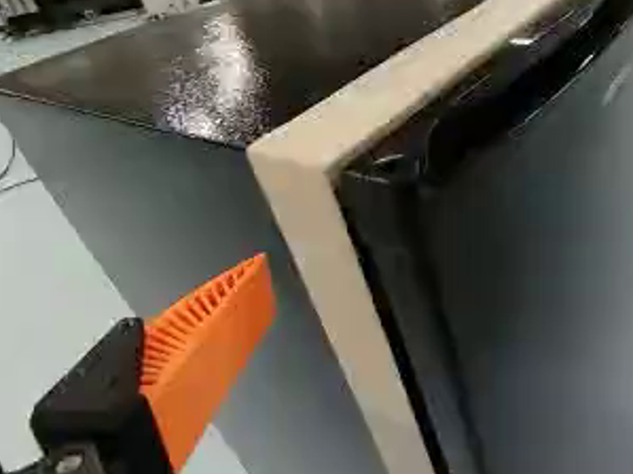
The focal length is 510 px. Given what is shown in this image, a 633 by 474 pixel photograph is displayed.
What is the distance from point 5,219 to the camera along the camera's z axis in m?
2.364

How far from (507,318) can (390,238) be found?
10.4cm

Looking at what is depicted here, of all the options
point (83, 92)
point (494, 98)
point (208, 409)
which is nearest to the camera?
point (208, 409)

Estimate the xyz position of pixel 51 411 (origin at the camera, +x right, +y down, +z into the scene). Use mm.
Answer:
(-52, 35, 132)

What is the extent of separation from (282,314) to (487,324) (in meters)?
0.131

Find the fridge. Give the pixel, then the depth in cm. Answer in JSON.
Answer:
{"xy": [181, 216], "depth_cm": 34.5}

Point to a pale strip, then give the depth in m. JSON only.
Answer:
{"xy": [335, 142], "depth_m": 0.215}

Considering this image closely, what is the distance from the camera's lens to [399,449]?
0.345m

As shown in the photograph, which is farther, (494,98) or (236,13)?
(236,13)

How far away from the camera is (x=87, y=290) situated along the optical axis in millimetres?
1757

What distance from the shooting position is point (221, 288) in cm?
17.5

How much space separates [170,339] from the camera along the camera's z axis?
156mm

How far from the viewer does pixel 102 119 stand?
1.101ft

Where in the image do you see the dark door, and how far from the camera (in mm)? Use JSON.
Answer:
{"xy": [553, 246], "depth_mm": 293}

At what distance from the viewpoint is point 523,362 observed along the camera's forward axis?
29.9cm

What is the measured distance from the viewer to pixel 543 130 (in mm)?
242

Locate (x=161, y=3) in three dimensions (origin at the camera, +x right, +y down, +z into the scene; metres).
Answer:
(-0.754, -1.176, 2.746)

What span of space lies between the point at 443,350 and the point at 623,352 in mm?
390

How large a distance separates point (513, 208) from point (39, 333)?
1.647 m

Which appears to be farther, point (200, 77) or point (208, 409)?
point (200, 77)
